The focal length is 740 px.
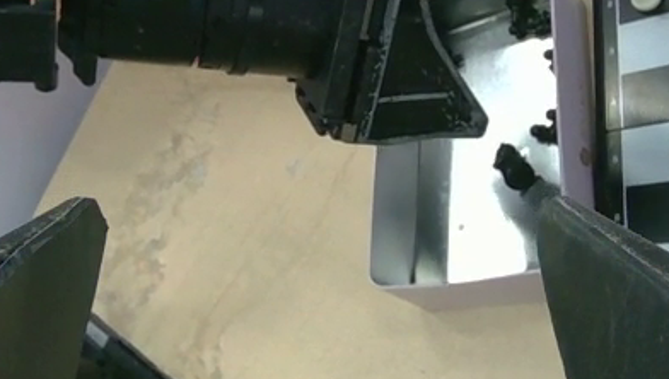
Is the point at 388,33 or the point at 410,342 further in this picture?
the point at 410,342

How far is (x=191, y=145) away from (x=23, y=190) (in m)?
0.258

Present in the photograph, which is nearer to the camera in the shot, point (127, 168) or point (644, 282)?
point (644, 282)

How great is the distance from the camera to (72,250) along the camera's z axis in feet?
0.431

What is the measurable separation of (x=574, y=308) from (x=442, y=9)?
0.374 meters

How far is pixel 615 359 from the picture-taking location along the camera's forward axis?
11.2 centimetres

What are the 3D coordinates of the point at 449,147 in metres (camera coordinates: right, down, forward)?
(0.072, -0.027, 0.468)

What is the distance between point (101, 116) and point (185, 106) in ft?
0.458

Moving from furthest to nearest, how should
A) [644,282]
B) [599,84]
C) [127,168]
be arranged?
[127,168] → [599,84] → [644,282]

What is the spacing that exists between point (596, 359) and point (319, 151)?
43.1cm

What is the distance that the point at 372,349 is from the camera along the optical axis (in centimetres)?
45.6

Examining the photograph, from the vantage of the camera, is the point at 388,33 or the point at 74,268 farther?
the point at 388,33

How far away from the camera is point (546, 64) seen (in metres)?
0.445

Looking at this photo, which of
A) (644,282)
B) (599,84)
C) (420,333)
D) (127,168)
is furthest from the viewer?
(127,168)

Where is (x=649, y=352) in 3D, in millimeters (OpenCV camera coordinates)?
(42, 21, 100)

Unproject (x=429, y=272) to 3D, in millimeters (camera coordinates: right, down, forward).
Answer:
(56, 48, 445)

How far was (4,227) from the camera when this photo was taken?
79.2cm

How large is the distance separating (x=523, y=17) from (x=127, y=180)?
0.400 meters

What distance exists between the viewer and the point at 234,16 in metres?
0.302

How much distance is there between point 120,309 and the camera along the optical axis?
2.057 feet

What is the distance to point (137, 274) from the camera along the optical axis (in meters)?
0.630

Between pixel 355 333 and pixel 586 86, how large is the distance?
202 mm

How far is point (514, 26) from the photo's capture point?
1.505 ft
